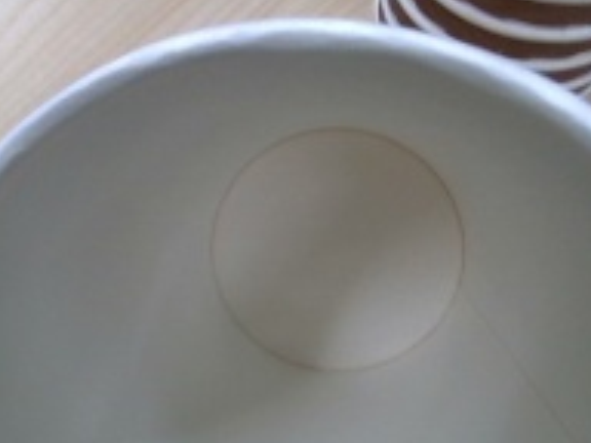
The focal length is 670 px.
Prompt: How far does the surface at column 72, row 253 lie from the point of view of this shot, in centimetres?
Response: 8.6 centimetres

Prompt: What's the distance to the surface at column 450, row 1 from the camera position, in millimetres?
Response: 211 millimetres

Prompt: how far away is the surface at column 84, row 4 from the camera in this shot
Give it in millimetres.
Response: 259 millimetres

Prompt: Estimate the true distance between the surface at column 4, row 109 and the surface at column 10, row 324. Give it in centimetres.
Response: 18.1 centimetres

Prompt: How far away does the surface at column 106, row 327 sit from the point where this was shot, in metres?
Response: 0.095 metres

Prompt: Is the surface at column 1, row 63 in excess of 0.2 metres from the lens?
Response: yes

